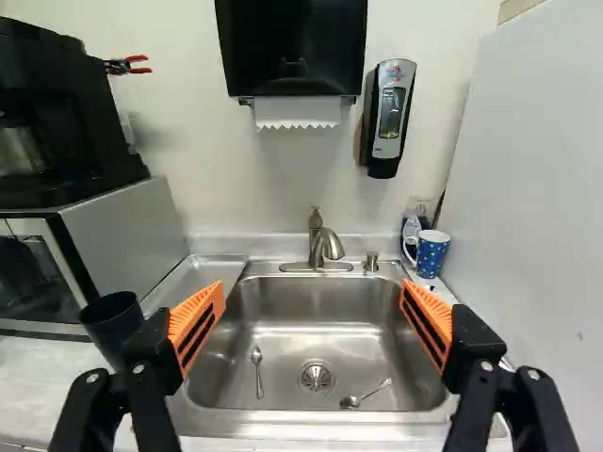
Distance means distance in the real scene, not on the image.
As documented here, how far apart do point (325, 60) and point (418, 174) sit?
18.84 inches

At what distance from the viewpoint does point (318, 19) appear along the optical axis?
1.391 ft

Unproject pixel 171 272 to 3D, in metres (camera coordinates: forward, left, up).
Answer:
(0.743, 0.462, -0.120)

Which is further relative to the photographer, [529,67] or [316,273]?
[316,273]

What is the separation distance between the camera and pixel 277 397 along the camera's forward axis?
622 mm

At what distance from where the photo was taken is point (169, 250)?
73.6 centimetres

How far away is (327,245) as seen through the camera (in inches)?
22.03

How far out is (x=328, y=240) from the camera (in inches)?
22.24

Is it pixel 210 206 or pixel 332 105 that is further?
pixel 210 206

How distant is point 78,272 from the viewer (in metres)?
0.44

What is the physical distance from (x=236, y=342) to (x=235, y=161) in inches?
23.06

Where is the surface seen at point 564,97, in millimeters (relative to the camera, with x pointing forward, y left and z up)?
(358, -426, 234)

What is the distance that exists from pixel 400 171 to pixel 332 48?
17.25 inches

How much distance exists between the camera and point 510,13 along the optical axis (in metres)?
0.49

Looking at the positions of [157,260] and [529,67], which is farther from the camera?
[157,260]

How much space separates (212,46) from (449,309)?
83.7cm

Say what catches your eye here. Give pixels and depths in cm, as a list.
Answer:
- steel sink (320, 295): 77.7 cm

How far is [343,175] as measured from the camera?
2.530ft
